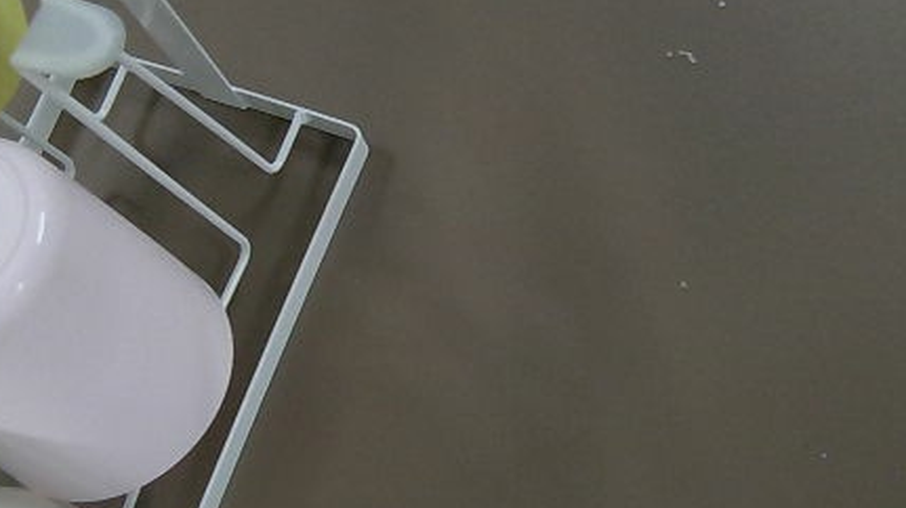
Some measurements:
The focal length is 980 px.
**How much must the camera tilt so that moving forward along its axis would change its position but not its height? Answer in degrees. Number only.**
71

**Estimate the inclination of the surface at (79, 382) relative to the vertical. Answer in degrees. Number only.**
17

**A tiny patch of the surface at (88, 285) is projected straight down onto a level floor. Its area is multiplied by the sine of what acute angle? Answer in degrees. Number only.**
7

